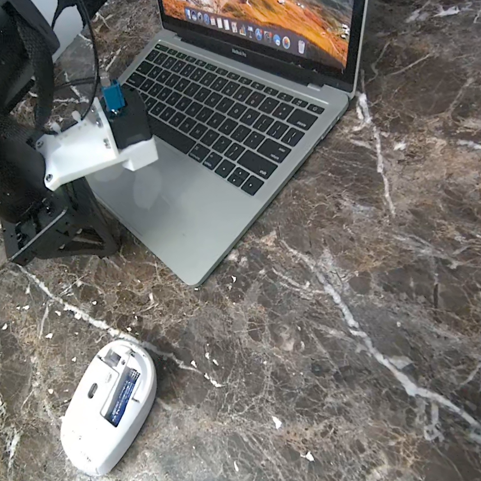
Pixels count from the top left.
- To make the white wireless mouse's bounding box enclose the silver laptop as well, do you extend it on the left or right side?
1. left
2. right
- 2. right
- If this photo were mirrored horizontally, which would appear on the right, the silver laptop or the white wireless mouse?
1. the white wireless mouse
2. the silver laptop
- 1. the white wireless mouse
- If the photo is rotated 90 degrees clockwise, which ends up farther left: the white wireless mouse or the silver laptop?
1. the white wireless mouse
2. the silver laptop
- 1. the white wireless mouse
